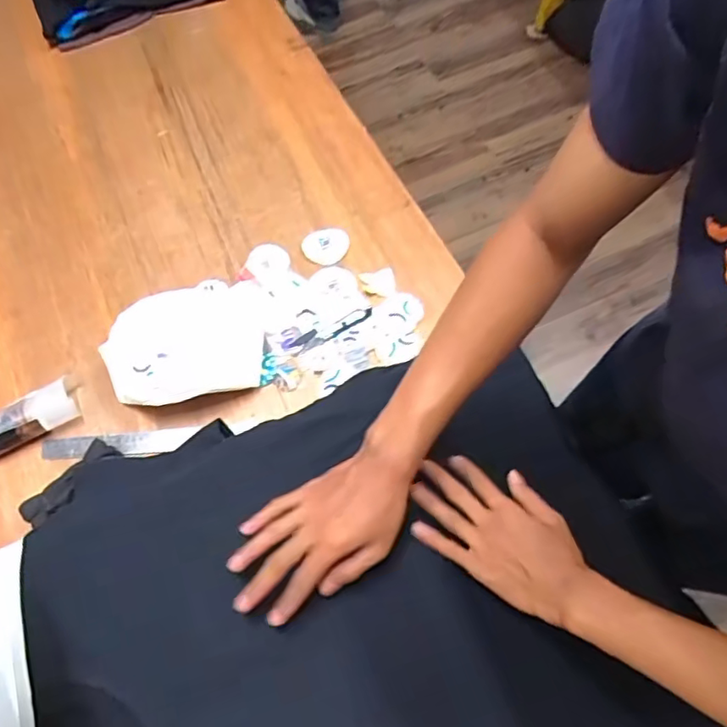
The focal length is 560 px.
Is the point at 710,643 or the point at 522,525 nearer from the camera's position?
the point at 710,643

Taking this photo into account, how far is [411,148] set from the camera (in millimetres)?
2026

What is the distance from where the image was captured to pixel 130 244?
0.83 m

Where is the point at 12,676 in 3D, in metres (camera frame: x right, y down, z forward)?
(-0.355, 0.316, 0.515)

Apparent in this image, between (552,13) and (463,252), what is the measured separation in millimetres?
1177

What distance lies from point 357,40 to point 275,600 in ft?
7.47

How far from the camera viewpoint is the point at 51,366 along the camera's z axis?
0.75m

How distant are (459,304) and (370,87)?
1893mm

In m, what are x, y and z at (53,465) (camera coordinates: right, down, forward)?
(-0.392, 0.130, 0.675)

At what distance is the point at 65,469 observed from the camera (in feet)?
2.18

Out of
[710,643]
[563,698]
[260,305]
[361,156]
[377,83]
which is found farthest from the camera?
[377,83]

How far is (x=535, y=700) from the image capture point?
1.606 ft

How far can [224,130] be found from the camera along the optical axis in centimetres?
93.7

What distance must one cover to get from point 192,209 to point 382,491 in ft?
1.88

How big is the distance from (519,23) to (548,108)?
0.45 meters

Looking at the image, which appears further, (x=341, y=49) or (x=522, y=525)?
(x=341, y=49)

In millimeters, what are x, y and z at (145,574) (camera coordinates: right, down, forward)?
(-215, 207, 520)

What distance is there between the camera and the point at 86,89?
964 millimetres

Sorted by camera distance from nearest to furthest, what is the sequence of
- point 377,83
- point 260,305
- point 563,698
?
point 563,698, point 260,305, point 377,83

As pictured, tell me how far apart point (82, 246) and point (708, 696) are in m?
0.89

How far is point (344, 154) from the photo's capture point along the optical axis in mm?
922

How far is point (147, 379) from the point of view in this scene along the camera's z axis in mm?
713

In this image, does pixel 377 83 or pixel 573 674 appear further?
pixel 377 83
